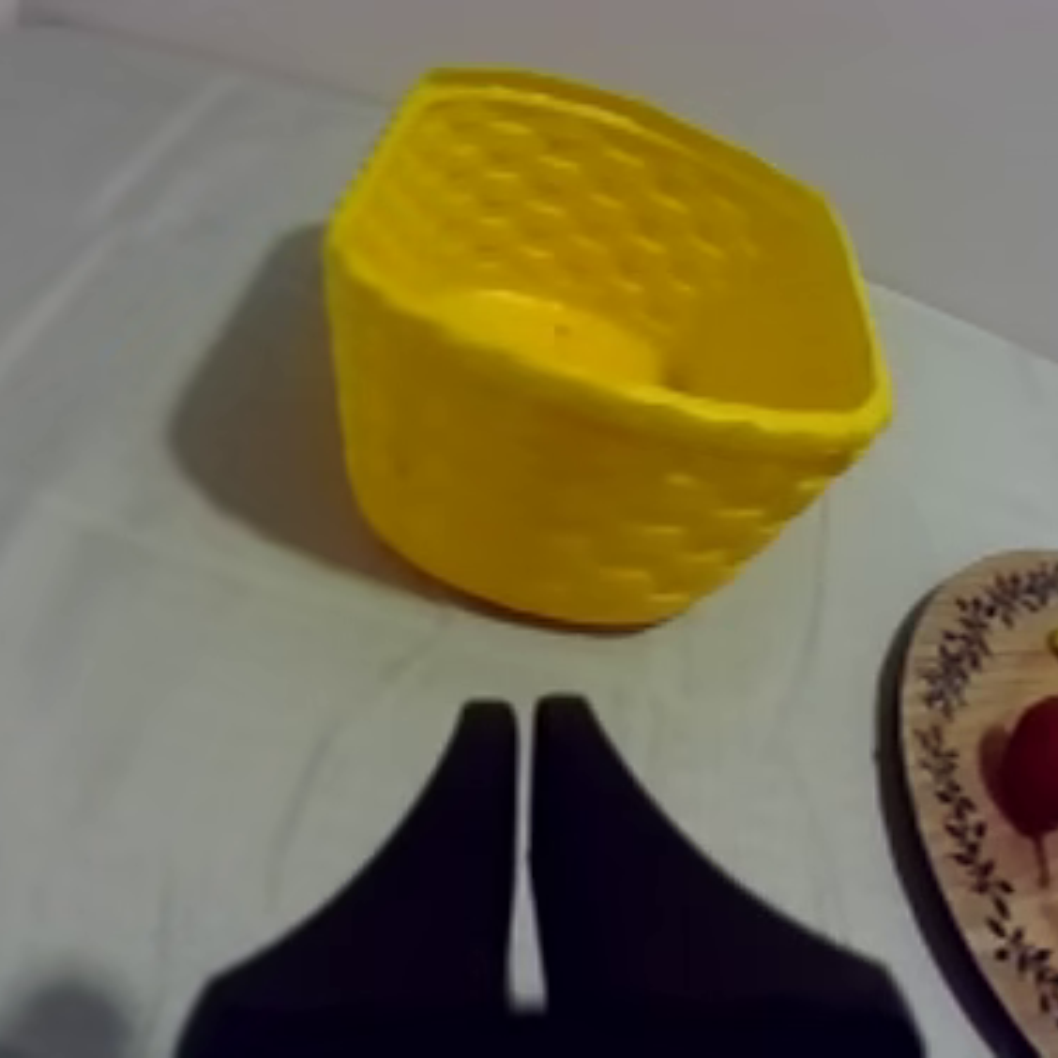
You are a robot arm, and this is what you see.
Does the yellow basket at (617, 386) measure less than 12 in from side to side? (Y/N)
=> Y
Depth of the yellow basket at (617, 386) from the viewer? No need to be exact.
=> Its depth is about 31 cm.
